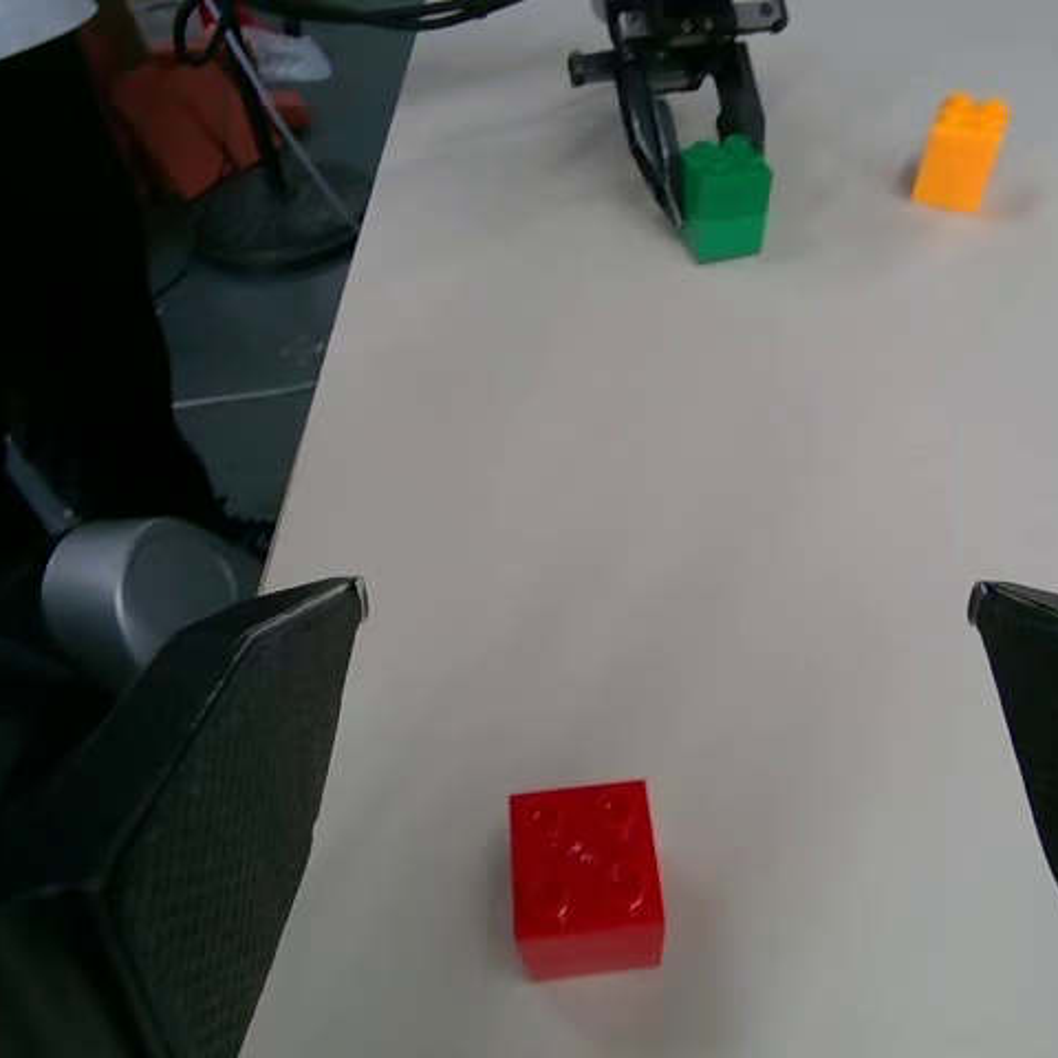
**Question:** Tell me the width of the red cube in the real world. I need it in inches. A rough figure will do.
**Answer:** 1 inch

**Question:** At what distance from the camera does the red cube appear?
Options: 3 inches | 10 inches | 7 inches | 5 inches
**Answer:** 7 inches

